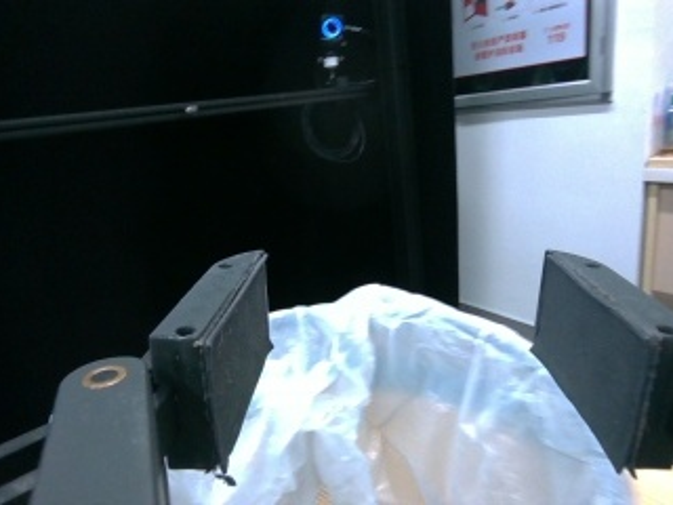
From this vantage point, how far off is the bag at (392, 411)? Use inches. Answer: Somewhere near 10.3 in.
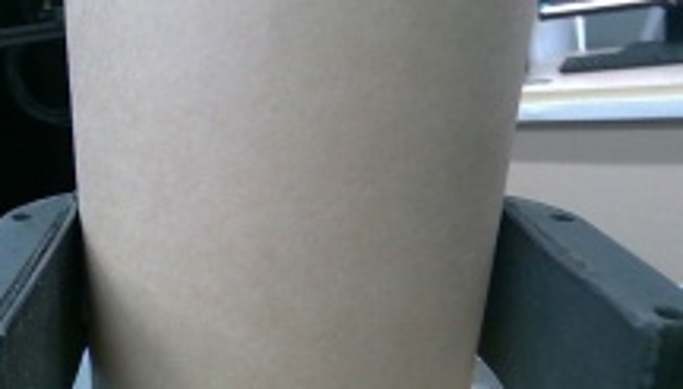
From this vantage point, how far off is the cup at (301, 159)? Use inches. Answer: Somewhere near 2.9 in.
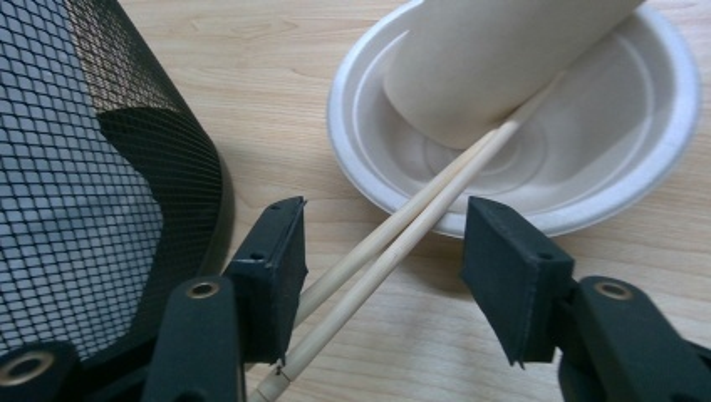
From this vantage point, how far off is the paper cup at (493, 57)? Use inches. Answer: Somewhere near 5.6 in.
